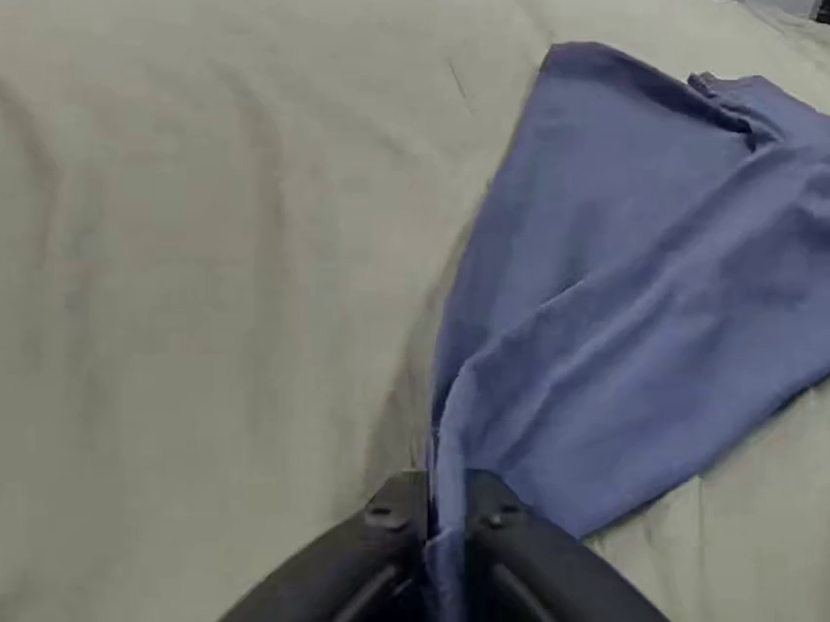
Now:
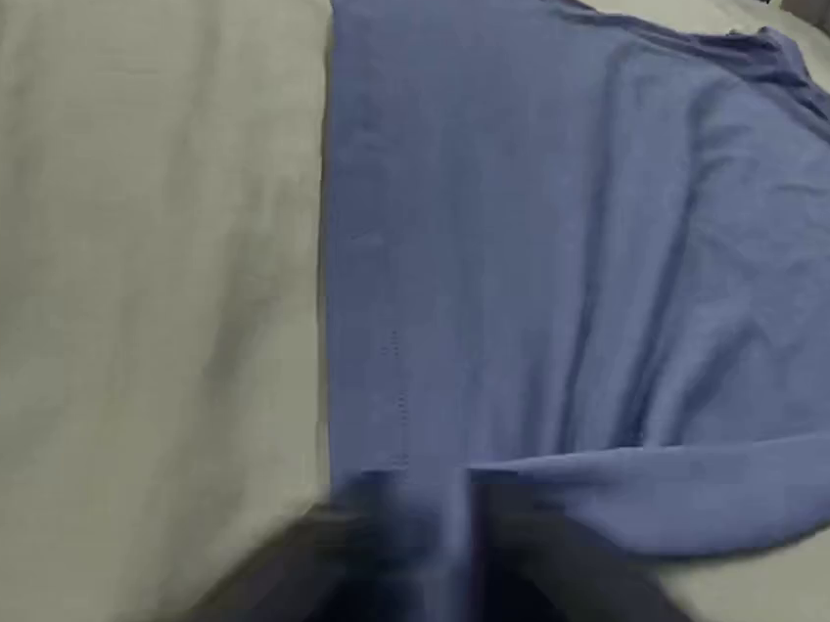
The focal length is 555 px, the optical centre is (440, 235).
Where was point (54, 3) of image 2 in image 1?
[97, 165]
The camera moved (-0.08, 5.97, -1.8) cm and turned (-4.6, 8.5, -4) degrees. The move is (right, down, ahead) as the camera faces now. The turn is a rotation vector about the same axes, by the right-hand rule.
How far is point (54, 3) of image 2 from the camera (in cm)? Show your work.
In image 1: (97, 165)
Lens distortion: too large to triangulate
Depth ~ 25.1 cm
